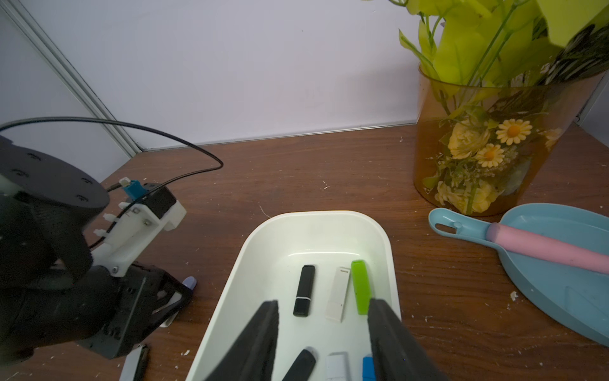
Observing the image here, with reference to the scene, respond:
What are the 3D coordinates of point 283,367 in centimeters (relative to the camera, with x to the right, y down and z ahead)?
(-3.2, 16.6, 21.6)

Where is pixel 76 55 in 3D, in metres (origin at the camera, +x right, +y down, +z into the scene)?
(-0.629, -0.336, 0.563)

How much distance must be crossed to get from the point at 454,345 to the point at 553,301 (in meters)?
0.096

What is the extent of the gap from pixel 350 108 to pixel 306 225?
0.344 m

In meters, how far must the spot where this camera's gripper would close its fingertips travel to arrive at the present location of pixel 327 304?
0.165

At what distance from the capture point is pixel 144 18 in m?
0.478

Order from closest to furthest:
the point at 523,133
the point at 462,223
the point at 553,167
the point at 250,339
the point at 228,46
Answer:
1. the point at 250,339
2. the point at 523,133
3. the point at 462,223
4. the point at 553,167
5. the point at 228,46

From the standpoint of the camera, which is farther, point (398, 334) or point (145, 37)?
point (145, 37)

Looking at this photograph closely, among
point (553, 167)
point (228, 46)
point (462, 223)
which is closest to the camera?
point (462, 223)

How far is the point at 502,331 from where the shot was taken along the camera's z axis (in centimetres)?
20.4

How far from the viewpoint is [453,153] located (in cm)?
26.2

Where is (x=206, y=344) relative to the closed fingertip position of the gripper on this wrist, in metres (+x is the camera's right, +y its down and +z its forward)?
(-0.093, 0.071, 0.087)

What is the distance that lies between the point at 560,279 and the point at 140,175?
2.837 feet

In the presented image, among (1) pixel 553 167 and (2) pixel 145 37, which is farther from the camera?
(2) pixel 145 37

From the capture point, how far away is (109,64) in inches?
22.15

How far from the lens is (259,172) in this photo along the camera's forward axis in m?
0.499

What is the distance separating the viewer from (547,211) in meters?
0.264

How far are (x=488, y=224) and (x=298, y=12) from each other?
1.534ft

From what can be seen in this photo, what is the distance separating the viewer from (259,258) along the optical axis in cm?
27.0

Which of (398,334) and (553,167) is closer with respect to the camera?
(398,334)

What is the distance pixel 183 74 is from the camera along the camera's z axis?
0.540 metres

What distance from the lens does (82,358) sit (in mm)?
273

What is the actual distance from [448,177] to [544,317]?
160mm

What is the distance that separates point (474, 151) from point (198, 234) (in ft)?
1.438

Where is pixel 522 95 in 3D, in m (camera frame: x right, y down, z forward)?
(0.191, -0.083, 0.195)

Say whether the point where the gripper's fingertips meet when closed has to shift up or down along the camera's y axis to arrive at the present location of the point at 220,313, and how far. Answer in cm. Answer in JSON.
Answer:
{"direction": "down", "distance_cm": 5.7}

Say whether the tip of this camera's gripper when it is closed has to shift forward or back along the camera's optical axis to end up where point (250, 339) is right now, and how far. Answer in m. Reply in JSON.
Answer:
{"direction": "back", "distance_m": 0.030}
